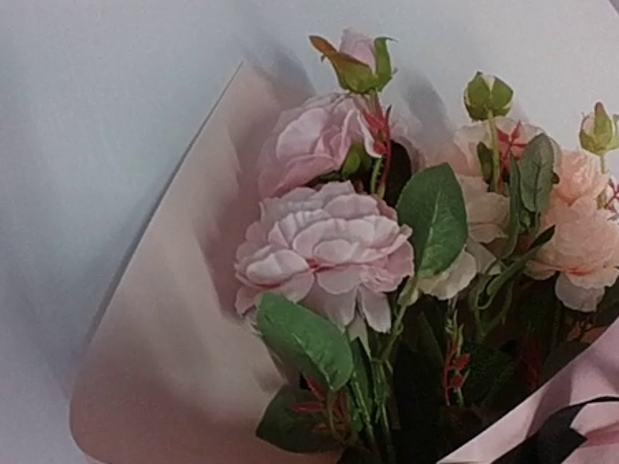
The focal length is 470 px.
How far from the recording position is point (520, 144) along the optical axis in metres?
0.219

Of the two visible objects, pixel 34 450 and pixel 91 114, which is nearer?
pixel 34 450

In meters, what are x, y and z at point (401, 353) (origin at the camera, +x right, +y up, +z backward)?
(0.043, -0.057, -0.212)

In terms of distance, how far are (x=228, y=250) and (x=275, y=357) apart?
5.4 cm

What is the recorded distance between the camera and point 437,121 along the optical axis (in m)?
0.284

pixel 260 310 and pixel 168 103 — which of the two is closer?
pixel 260 310

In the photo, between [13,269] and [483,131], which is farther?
[483,131]

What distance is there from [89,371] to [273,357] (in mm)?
83

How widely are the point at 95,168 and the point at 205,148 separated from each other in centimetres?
5.5

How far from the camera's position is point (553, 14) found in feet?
1.257

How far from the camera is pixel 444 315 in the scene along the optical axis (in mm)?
204

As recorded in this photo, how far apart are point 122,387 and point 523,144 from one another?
223 millimetres

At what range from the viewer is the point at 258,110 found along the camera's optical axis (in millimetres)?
244

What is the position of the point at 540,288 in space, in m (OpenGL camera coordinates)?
(0.120, -0.029, -0.222)

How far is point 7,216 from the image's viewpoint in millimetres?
188

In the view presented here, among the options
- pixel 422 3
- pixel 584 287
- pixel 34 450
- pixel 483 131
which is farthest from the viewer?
pixel 422 3

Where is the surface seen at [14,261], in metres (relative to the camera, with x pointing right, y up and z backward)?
(-0.135, -0.012, -0.184)

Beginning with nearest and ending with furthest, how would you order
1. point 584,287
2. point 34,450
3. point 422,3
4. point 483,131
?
point 34,450 < point 584,287 < point 483,131 < point 422,3

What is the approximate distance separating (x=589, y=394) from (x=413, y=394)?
0.085 meters

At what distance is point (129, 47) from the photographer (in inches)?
9.15

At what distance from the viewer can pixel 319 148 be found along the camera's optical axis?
194mm

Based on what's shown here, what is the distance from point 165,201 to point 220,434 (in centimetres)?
11.0

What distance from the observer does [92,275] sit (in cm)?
19.5
